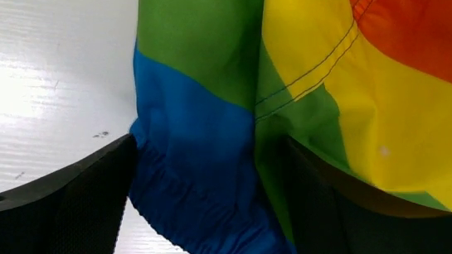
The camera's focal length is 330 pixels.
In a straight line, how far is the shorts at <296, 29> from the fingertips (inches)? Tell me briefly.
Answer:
Measured from the fingertips, the shorts at <296, 29> is 2.7 inches away.
